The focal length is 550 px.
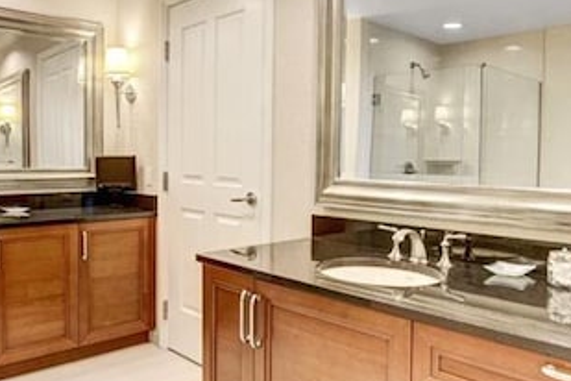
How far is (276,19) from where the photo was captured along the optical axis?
105 inches

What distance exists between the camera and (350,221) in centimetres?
234

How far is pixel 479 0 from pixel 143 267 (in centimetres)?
259

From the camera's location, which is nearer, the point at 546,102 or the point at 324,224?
the point at 546,102

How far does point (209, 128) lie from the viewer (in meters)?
3.13

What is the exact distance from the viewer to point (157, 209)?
142 inches

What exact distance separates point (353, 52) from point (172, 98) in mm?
1474

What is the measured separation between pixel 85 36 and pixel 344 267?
9.02 feet

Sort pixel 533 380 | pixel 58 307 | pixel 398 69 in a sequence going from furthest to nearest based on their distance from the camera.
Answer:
pixel 58 307, pixel 398 69, pixel 533 380

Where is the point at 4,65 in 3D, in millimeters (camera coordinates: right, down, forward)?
(-1719, -772, 3483)

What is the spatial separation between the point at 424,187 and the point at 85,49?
2.71m

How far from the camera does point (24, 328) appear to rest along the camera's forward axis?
3.12 meters

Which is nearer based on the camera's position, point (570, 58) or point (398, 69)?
point (570, 58)

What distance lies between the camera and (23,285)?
3105 mm

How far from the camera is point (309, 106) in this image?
8.19 feet

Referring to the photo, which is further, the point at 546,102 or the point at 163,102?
the point at 163,102

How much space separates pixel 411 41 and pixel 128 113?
2322 mm

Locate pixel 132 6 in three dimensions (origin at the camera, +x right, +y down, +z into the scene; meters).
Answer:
(-1.03, -1.25, 3.77)

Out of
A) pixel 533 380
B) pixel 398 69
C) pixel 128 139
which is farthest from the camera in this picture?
pixel 128 139

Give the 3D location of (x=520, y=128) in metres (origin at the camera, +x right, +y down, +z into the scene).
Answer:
(0.78, -0.21, 1.77)

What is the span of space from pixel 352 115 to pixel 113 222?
5.93 ft

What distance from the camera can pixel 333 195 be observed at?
2.39 meters

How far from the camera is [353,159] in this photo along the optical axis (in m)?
2.33
